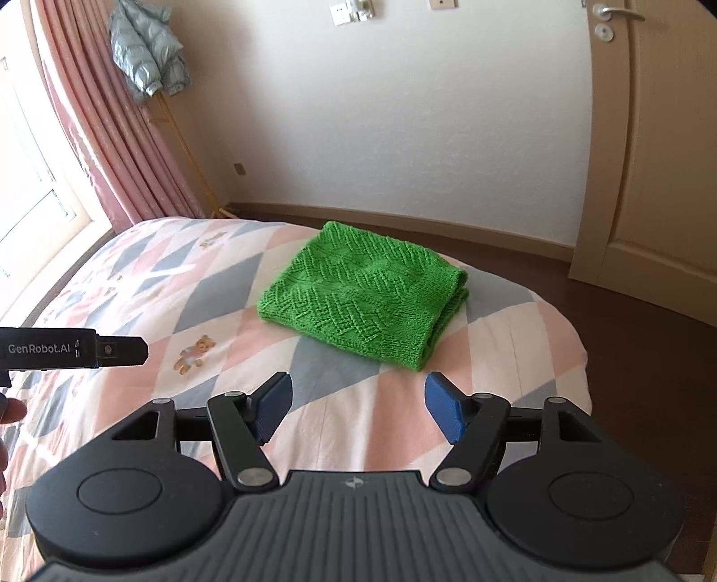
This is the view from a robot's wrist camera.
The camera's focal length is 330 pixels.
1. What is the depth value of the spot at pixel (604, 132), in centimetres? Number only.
70.5
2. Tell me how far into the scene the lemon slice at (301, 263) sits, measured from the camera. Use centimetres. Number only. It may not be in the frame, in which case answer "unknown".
unknown
